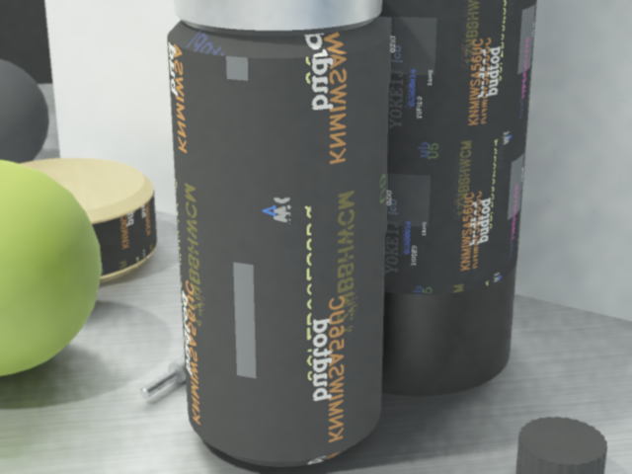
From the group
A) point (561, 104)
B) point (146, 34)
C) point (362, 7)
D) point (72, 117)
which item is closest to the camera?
point (362, 7)

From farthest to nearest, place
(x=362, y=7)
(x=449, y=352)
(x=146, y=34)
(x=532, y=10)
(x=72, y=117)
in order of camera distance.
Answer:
(x=72, y=117) → (x=146, y=34) → (x=449, y=352) → (x=532, y=10) → (x=362, y=7)

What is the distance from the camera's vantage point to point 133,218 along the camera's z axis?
0.471 meters

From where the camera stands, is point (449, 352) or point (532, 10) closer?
point (532, 10)

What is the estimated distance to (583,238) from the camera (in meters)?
0.436

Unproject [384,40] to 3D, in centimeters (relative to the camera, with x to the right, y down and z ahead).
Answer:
(2.0, -5.6, 30.6)

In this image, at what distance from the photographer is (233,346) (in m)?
0.323

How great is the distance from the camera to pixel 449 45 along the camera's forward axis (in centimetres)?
33.5

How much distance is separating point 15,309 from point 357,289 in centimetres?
12.0

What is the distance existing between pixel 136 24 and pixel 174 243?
10.8 cm

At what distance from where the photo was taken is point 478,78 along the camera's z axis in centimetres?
34.2

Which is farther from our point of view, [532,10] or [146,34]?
[146,34]

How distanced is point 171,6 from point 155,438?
0.231 meters

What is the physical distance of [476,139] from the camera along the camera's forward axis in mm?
350

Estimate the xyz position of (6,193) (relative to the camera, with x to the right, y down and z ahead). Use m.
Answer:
(-0.106, -0.015, 0.368)

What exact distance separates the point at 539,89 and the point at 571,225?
0.057m

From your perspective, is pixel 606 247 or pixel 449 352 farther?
pixel 606 247

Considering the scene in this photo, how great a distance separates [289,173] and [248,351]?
2.29 inches

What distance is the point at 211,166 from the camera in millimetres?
304

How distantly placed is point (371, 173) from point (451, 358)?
0.312 ft

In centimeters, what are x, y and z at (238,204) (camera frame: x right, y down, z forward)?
(-2.2, -0.9, 30.4)

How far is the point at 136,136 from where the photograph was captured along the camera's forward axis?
545 millimetres

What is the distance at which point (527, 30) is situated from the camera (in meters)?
0.352
